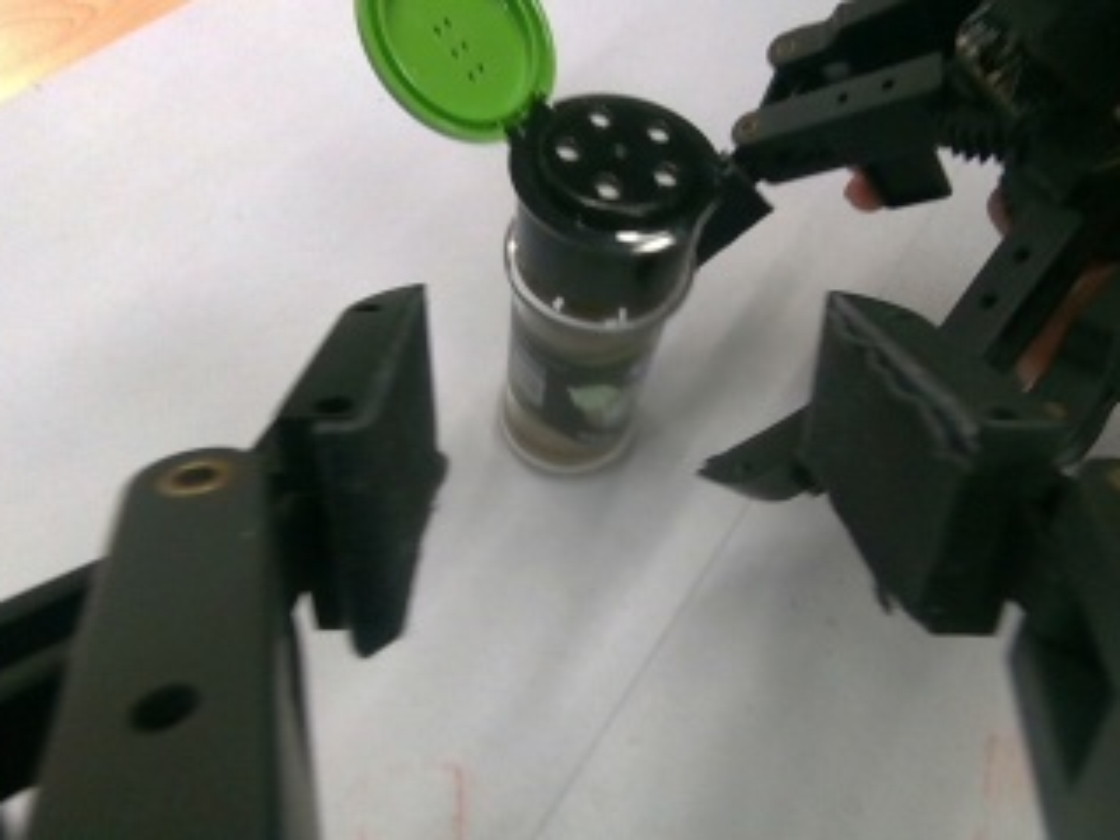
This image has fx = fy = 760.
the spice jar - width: 38 mm
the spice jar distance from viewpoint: 152 mm
